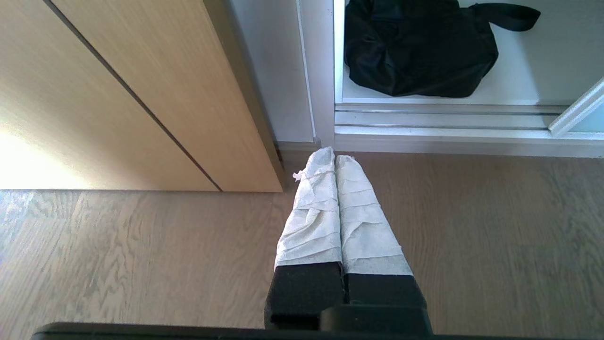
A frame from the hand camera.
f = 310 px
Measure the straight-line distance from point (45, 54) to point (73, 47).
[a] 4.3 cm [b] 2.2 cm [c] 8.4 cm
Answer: [a]
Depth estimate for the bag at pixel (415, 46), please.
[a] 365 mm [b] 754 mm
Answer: [b]
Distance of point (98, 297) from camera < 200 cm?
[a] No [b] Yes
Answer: [b]
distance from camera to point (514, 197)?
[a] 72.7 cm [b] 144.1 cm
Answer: [a]
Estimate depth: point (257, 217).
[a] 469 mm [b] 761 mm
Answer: [b]
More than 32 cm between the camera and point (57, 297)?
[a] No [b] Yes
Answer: [b]
